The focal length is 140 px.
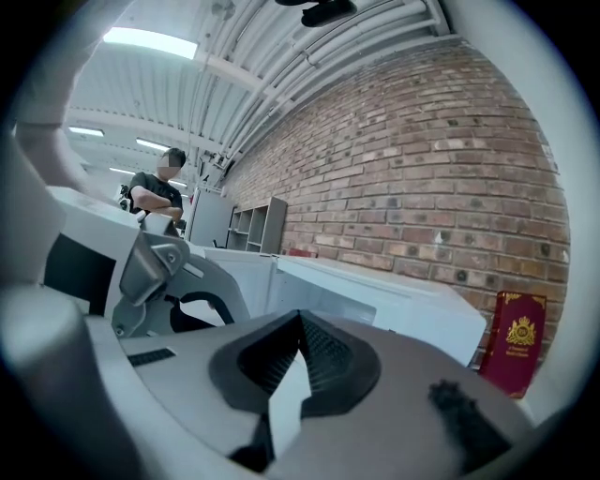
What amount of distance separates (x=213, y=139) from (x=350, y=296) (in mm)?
3526

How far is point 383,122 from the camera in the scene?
50.4 centimetres

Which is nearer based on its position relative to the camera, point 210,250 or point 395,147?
point 210,250

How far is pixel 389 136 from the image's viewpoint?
0.485 m

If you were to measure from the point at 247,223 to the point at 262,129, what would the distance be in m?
1.380

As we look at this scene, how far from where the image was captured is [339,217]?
0.634 metres

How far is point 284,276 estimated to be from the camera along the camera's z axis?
41.2 centimetres

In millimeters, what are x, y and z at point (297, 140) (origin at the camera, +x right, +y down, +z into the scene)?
(-28, -800, 1008)

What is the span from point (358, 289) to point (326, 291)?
359mm

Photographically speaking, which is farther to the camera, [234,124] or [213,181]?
[213,181]

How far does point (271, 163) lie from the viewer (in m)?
1.276

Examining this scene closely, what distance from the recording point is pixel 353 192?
0.596 m

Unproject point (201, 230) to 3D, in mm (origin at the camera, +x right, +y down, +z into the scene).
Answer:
(-1245, -113, 1552)

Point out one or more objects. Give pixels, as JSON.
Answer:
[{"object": "person", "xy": [157, 192]}, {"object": "brick wall", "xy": [431, 170]}]

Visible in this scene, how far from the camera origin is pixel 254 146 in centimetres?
187.0

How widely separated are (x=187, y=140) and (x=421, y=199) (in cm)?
370.5

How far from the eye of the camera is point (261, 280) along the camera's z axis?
356 mm

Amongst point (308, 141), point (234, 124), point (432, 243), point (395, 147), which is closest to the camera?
point (432, 243)
